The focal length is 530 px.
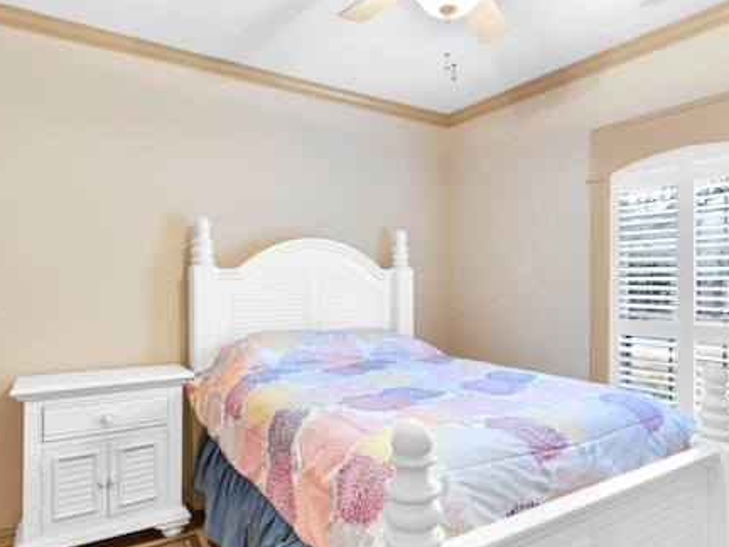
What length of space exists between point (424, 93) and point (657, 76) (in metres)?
1.39

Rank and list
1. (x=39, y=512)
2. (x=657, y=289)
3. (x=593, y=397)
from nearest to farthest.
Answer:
(x=593, y=397) < (x=39, y=512) < (x=657, y=289)

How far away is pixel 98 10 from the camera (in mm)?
2469

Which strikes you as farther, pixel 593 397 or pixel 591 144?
pixel 591 144

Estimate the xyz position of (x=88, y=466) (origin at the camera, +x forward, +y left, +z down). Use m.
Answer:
(2.30, 1.17, 0.82)

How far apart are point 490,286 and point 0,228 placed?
2.74 meters

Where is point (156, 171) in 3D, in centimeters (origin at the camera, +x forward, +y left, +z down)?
(281, 108, -53)

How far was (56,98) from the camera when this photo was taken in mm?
2570

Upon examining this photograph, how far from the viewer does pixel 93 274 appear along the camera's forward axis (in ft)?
8.67

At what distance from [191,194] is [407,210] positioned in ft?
4.87

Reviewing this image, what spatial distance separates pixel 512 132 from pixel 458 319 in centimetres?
135

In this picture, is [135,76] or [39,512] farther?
[135,76]

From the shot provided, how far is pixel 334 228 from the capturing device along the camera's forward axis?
3395mm

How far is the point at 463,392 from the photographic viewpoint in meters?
2.06

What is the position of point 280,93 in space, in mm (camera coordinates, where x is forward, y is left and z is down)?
(3205, 497, -1078)

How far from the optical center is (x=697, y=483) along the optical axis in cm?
168

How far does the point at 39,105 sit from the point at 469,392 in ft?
7.71

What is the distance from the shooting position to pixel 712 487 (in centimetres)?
171

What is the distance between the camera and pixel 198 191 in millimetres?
2927

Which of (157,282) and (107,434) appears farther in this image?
(157,282)

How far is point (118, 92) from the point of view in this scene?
2719 mm

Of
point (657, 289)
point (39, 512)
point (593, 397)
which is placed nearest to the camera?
point (593, 397)

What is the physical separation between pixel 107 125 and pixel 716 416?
2.90m
